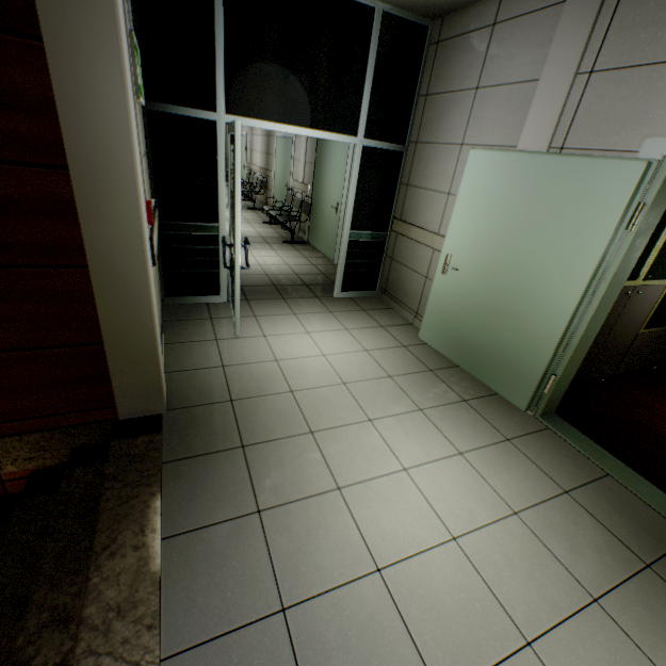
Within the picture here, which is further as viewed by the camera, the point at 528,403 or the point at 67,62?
the point at 528,403

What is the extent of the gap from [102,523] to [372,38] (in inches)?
189

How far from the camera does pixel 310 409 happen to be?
2753 millimetres

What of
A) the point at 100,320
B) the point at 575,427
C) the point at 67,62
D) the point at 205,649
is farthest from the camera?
the point at 575,427

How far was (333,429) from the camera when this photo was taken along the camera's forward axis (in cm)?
258

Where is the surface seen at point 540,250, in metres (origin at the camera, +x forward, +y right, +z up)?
(2.75, 1.68, 0.66)

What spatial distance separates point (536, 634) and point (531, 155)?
3111 millimetres

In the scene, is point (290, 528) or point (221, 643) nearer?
point (221, 643)

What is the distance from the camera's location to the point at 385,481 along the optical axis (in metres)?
2.23

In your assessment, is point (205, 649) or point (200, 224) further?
point (200, 224)

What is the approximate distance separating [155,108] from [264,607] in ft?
13.1

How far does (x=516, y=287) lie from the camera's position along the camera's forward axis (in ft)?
9.75

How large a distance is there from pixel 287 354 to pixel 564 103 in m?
3.10

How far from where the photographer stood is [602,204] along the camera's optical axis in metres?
2.36

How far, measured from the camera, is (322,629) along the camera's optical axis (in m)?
1.50

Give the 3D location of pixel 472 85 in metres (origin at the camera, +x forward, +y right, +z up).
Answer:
(3.39, 1.39, 2.46)

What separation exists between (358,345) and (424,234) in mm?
1605

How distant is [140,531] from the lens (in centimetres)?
175

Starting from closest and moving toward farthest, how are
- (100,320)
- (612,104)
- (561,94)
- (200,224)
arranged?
(100,320)
(612,104)
(561,94)
(200,224)

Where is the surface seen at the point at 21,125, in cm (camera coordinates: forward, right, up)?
(155, -142, 95)

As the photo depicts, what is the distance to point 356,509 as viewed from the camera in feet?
6.64

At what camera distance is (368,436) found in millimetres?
2573

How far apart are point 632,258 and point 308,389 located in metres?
2.62
